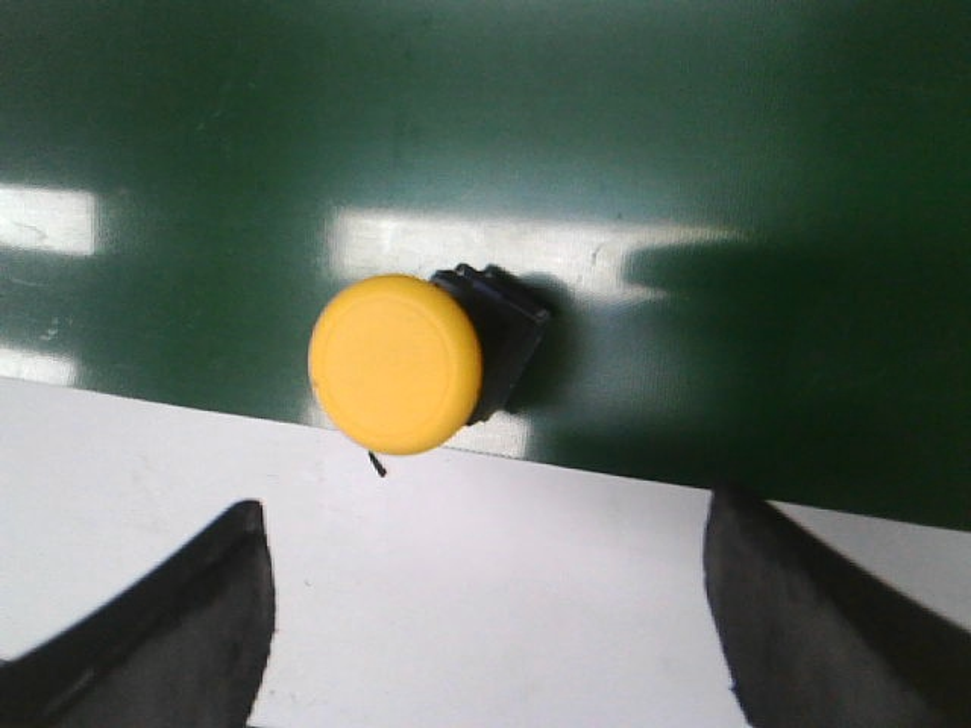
How far laterally do the gripper fingers have to travel to be aligned with the yellow button at x=396, y=355, in millimetres? Answer in JSON. Use signs: + is right. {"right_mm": -20}
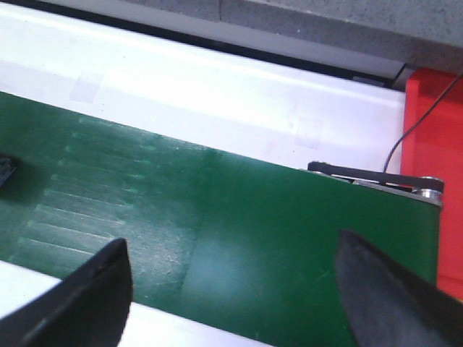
How far laterally do the gripper fingers have to travel to be aligned with the red tray at x=432, y=148, in millimetres? Answer in JSON. Use signs: + is right. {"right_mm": 226}
